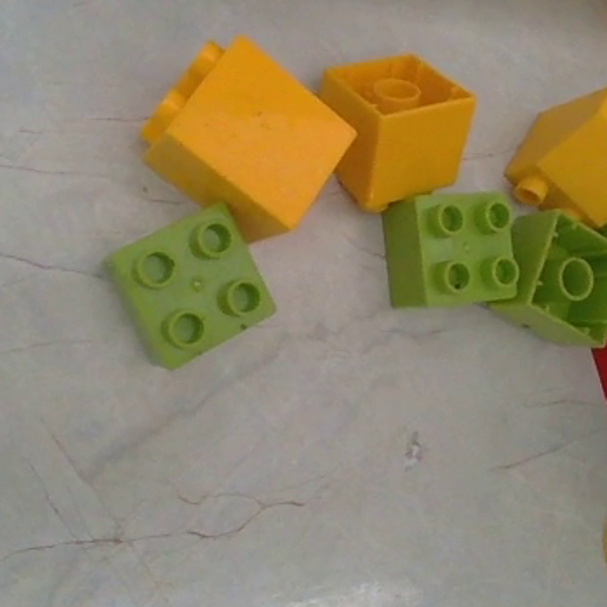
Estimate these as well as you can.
Operator: Which side of the yellow brick at column 409, row 113 is the midpoint between the green lego at column 188, row 282 and the yellow brick at column 409, row 113, left or right? Return JSON.
Robot: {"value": "left"}
Operator: If I push the lime green brick at column 571, row 266 from its right side, will it move toward the centre or away from the centre of the photo? Return JSON.
Robot: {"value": "toward the centre"}
Operator: Zoomed in at the top of this image and scrolling down, which of the yellow brick at column 409, row 113 or the green lego at column 188, row 282 comes into view first? Return JSON.
Robot: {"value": "the yellow brick"}
Operator: Rotate this image 180 degrees: would the yellow brick at column 409, row 113 then appear lower than the lime green brick at column 571, row 266? Return JSON.
Robot: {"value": "yes"}
Operator: If this photo were flipped horizontally, which side of the green lego at column 188, row 282 would the lime green brick at column 571, row 266 appear on, left or right? Return JSON.
Robot: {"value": "left"}
